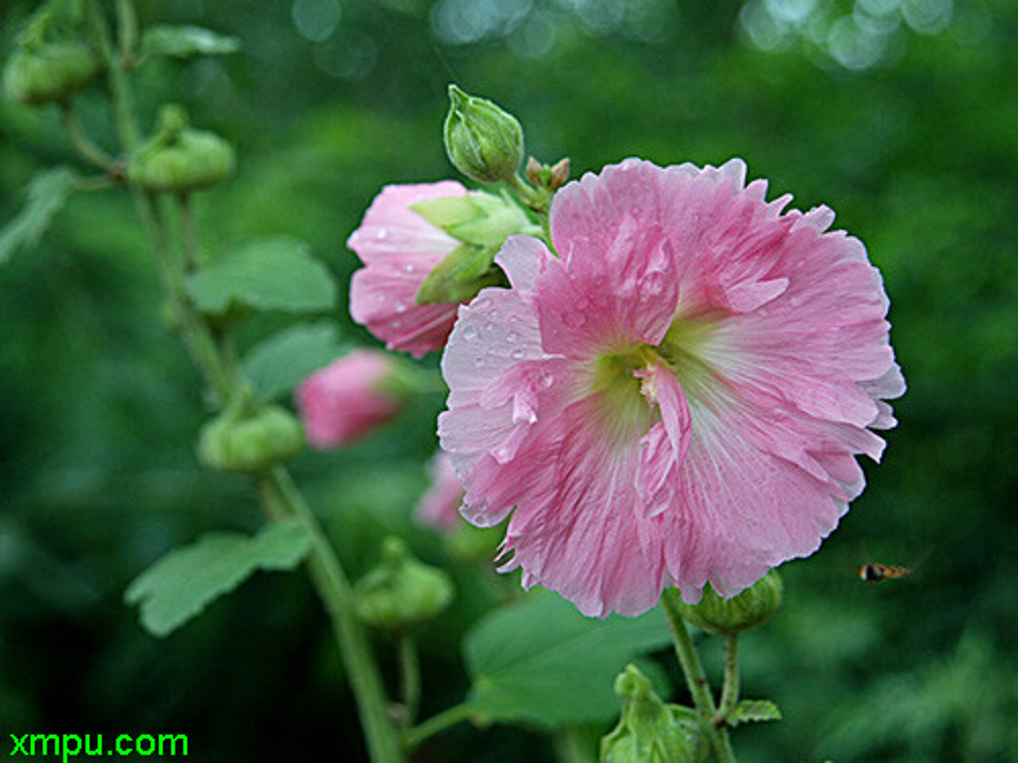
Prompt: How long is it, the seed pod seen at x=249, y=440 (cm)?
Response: 2.8 cm.

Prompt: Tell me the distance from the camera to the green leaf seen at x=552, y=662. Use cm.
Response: 48.5 cm.

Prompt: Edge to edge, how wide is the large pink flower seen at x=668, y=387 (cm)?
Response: 8.3 cm.

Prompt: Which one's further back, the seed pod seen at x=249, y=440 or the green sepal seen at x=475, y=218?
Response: The seed pod.

